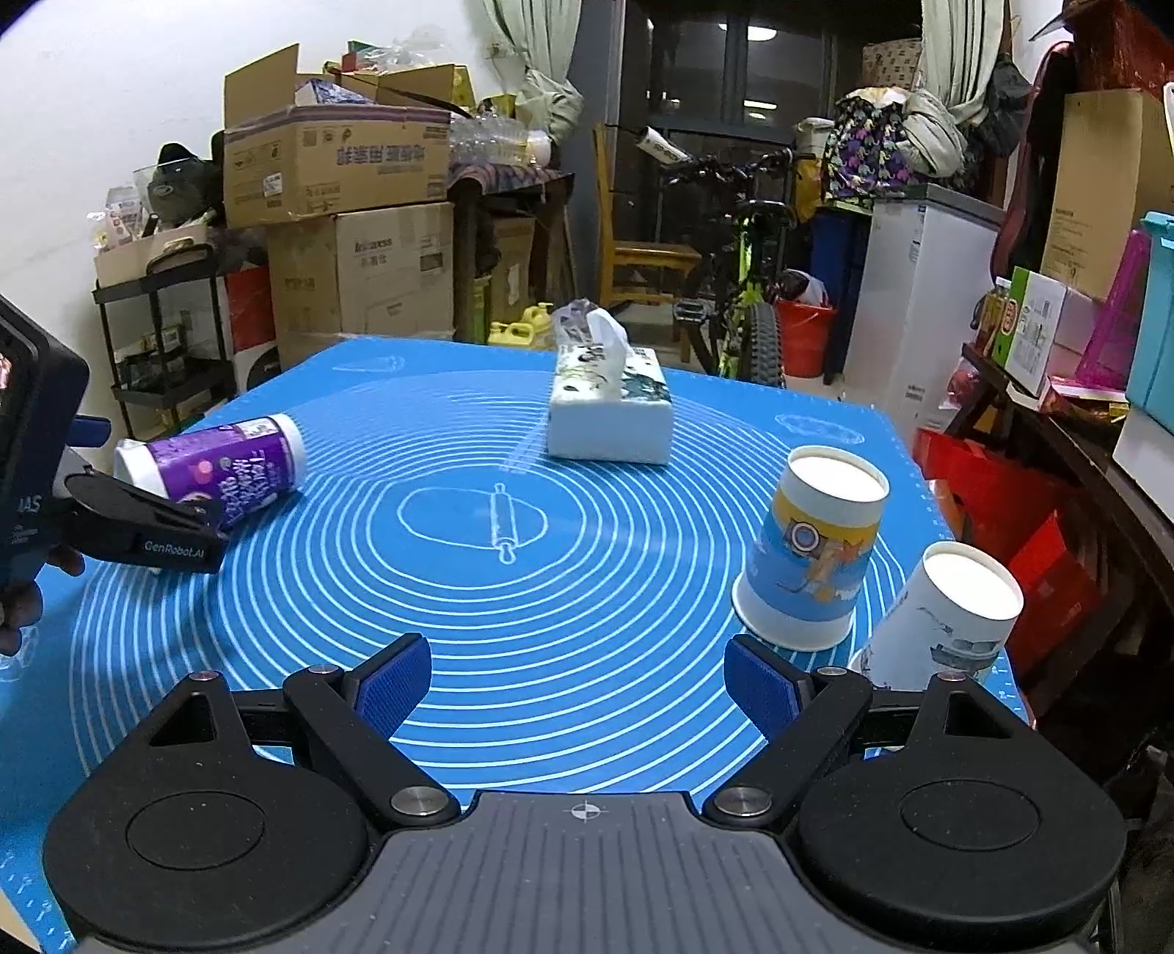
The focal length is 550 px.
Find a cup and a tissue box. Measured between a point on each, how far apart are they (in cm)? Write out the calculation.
Cup: pixel (220, 461), depth ~ 27.0 cm
Tissue box: pixel (610, 411), depth ~ 37.5 cm
Gap in the image plane ~ 23.4 cm
Depth gap = 37.5 - 27.0 = 10.5 cm
Straight-line distance = sqrt(gap in the image plane**2 + depth gap**2) = sqrt(23.4**2 + 10.5**2) = 25.6 cm
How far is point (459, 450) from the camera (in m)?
0.40
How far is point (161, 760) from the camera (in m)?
0.05
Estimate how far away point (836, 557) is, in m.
0.23
